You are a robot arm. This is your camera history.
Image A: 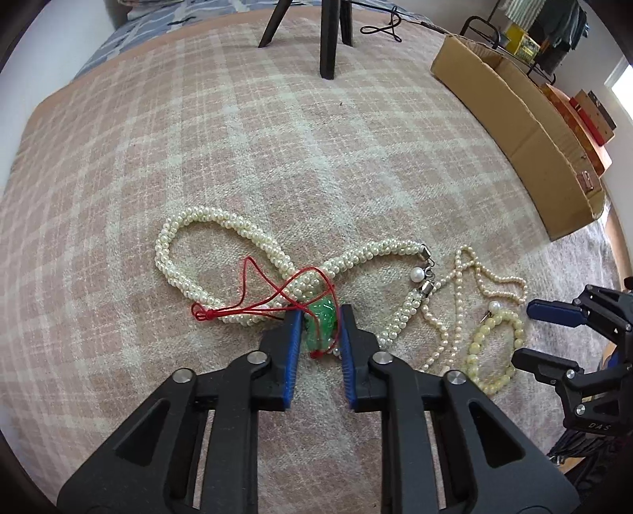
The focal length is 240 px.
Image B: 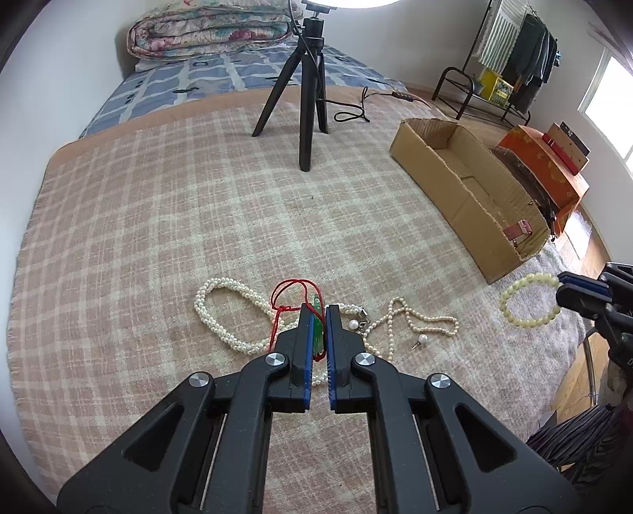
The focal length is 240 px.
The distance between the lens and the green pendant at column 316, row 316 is 11 cm.
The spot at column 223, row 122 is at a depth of 35 cm.
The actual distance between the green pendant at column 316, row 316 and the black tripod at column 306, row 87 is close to 27 cm.
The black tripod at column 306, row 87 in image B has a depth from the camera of 25 cm.
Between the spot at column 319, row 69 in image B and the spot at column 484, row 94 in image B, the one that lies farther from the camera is the spot at column 484, row 94 in image B.
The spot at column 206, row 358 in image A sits 11 cm from the camera.
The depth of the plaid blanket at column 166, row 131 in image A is 15 cm.
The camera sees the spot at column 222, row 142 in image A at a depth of 15 cm.
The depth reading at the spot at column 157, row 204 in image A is 13 cm.
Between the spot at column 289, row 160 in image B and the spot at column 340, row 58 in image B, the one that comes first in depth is the spot at column 289, row 160 in image B.
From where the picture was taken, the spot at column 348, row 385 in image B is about 7 cm away.
